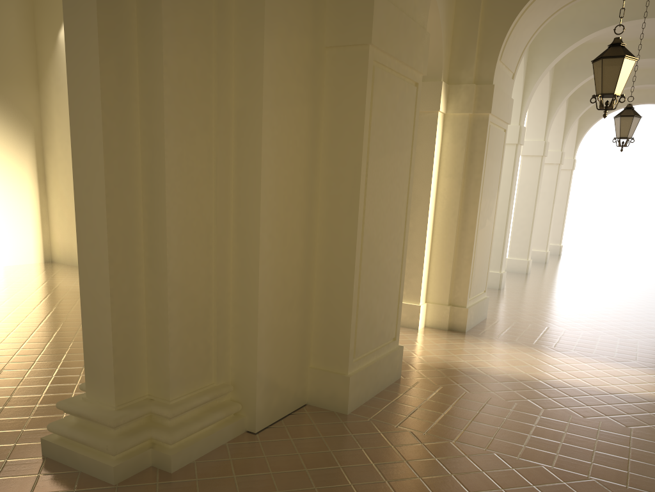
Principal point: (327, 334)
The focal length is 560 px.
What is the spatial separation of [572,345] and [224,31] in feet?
23.9

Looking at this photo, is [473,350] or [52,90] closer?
[473,350]

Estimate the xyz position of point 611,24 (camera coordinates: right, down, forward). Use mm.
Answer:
(6202, -6784, 12218)

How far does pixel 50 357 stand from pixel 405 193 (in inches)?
193

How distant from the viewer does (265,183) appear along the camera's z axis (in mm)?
4811

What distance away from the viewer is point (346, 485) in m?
4.51

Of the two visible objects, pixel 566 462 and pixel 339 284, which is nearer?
pixel 566 462

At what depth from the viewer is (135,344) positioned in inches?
182

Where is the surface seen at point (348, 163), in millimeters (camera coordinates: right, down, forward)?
(200, -1660, 5399)

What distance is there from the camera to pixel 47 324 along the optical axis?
8.78 meters

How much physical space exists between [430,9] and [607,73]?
2.97 m

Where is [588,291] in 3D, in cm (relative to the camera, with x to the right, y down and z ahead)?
(694, -116, 1489)

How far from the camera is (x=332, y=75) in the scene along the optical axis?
5304 millimetres

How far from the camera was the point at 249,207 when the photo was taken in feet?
15.9

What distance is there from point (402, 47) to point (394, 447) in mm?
3929

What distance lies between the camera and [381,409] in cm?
611

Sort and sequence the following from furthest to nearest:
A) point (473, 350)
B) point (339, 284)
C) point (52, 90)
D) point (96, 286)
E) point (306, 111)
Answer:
1. point (52, 90)
2. point (473, 350)
3. point (339, 284)
4. point (306, 111)
5. point (96, 286)

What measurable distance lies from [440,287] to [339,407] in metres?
4.52

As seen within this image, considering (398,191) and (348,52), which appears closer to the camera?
(348,52)

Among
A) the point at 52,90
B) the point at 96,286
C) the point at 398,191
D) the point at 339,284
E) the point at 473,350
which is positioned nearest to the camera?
the point at 96,286

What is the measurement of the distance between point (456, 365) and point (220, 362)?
12.6ft

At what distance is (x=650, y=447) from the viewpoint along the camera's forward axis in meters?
5.53

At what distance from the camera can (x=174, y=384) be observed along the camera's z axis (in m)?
4.73
